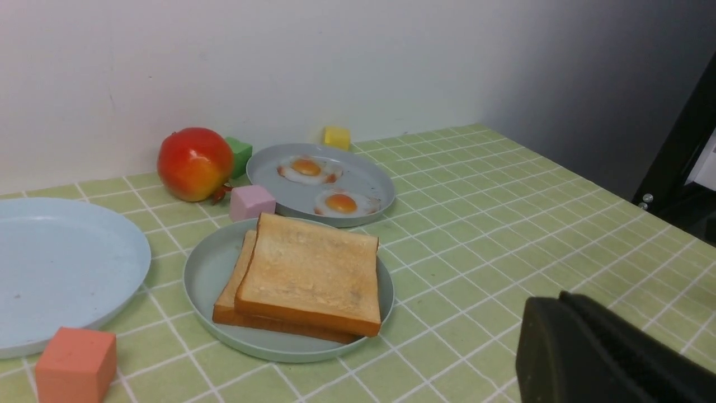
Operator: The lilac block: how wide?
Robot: Around 49 mm
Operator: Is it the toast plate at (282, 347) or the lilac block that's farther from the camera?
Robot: The lilac block
